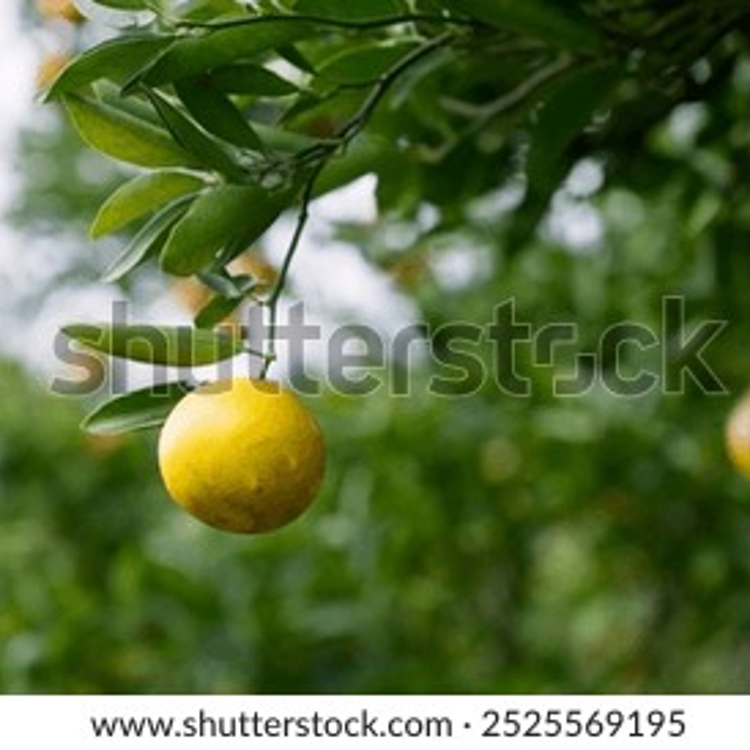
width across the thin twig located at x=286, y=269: 2 millimetres
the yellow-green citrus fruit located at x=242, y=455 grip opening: 60 millimetres
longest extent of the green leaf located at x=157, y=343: 65 millimetres
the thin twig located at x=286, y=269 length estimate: 80 millimetres
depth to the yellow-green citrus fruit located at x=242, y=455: 889 millimetres
